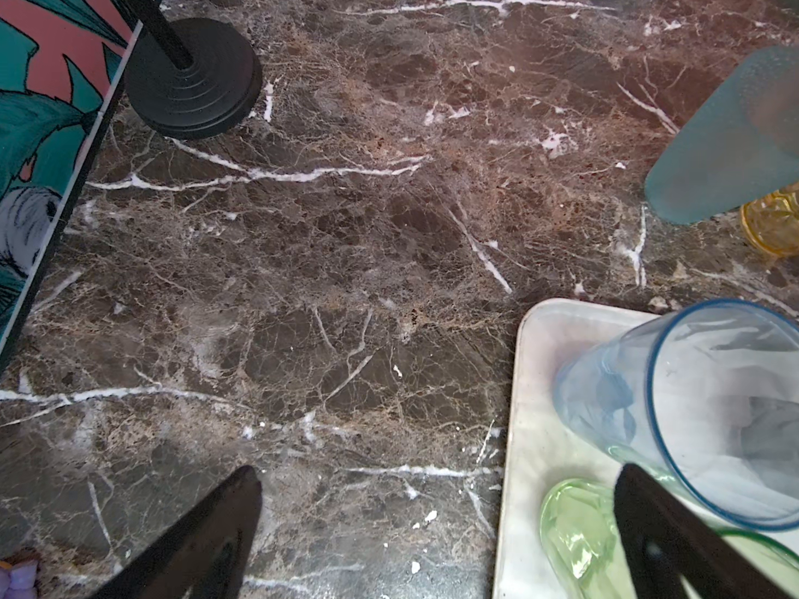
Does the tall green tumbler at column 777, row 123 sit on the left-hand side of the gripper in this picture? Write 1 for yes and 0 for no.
0
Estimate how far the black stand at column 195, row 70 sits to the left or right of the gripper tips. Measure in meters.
Roughly 0.207m to the left.
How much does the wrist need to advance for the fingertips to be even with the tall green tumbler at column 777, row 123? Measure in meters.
0.171m forward.
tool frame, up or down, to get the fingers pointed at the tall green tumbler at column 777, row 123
It's up.
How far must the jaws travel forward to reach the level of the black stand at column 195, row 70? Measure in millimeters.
Looks like 296mm.
